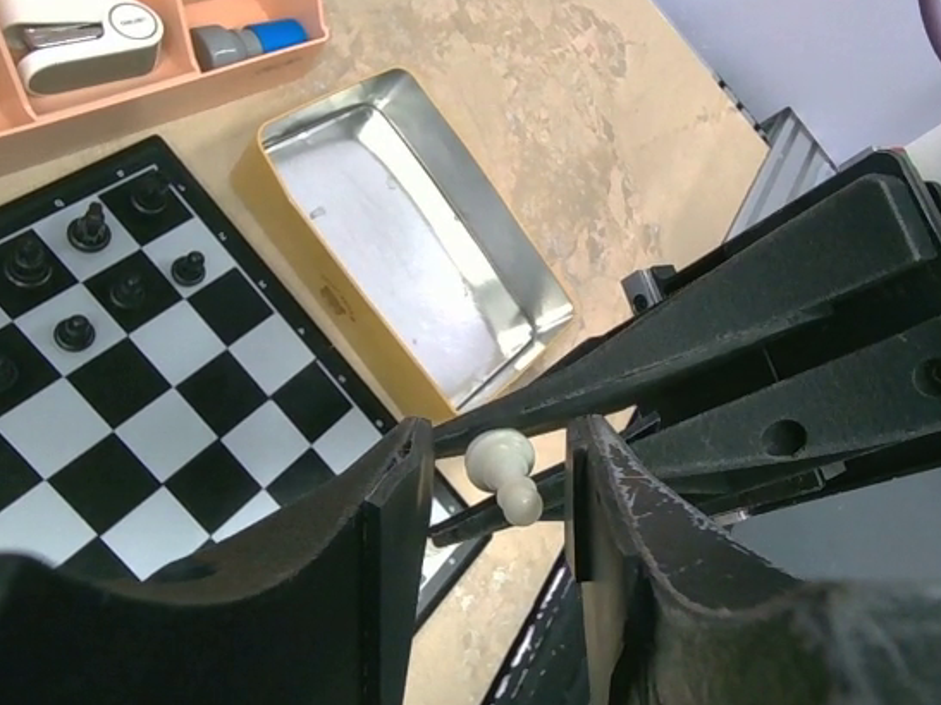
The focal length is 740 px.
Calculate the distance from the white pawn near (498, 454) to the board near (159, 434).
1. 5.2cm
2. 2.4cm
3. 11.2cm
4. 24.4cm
4
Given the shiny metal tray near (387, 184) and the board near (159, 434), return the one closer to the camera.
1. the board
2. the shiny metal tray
1
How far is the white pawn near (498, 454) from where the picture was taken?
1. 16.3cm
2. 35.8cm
1
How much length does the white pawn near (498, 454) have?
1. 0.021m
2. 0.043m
1
